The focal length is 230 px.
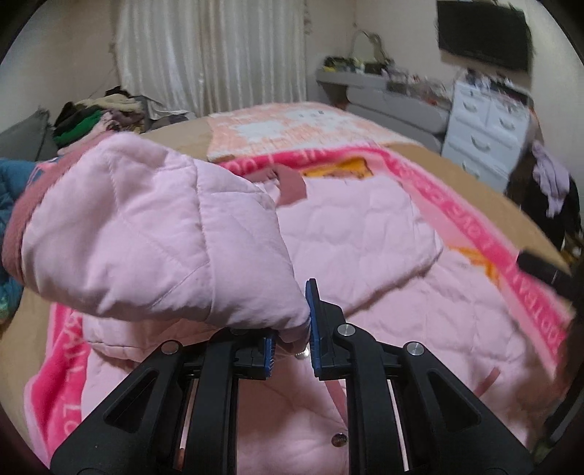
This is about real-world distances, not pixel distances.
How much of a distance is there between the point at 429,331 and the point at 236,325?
0.209m

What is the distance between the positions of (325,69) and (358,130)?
196.2 cm

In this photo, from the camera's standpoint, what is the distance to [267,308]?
0.261 feet

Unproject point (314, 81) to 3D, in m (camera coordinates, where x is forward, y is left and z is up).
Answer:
(2.250, -0.273, 1.811)

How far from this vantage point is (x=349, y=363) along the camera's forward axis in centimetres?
6.7

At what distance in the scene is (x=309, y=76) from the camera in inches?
86.07

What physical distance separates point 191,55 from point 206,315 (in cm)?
252.4

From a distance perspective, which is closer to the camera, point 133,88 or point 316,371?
point 316,371

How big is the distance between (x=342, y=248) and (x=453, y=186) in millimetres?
444

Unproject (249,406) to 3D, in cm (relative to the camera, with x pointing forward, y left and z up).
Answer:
(14.8, 3.7, -14.8)

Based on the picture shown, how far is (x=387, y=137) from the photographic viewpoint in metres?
0.751

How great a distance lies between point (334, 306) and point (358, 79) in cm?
218.7

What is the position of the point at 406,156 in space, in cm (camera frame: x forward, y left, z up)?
(60.6, -35.4, 23.8)

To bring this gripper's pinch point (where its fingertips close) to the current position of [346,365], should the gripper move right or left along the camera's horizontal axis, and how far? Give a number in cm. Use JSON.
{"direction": "right", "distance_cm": 1.9}

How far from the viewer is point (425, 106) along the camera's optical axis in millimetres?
1140

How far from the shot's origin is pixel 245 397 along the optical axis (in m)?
0.155

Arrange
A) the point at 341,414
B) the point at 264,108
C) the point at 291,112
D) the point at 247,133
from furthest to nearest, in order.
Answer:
the point at 264,108 > the point at 291,112 > the point at 247,133 > the point at 341,414

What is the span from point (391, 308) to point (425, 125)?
1494mm

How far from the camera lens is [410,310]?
0.694 feet

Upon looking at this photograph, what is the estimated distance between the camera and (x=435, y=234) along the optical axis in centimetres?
28.2

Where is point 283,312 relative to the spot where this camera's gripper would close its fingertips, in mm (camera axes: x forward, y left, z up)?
(-49, 3, 5)

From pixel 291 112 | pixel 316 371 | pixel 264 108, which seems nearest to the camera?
pixel 316 371

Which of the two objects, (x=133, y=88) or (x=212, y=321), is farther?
(x=133, y=88)

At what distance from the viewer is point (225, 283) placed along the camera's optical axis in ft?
0.250

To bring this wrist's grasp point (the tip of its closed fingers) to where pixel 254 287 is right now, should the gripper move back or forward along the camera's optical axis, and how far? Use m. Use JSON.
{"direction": "back", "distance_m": 0.050}

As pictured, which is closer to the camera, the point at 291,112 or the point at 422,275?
the point at 422,275

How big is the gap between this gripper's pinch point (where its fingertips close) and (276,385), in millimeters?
106
